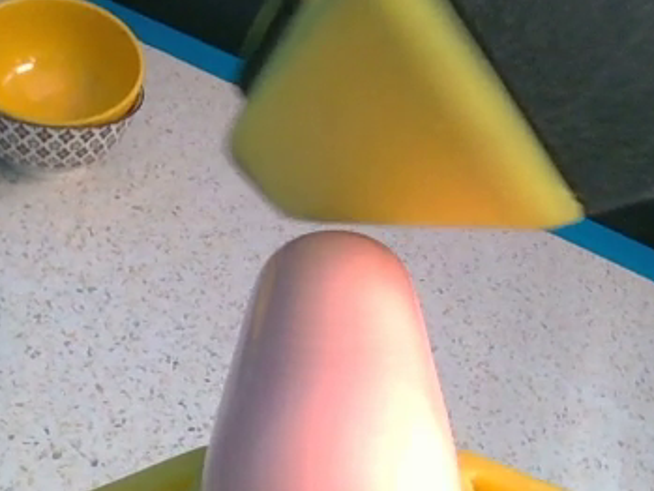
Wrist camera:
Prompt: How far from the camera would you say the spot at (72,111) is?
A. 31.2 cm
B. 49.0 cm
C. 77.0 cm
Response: B

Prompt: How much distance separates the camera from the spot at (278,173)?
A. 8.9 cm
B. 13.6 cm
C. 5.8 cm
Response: A

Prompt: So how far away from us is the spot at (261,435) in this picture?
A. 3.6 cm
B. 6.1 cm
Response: B

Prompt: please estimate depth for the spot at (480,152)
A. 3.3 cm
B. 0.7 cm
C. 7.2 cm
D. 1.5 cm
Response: C

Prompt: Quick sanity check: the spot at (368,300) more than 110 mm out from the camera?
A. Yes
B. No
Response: B

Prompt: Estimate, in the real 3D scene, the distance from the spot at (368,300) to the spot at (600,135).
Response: 2.8 cm

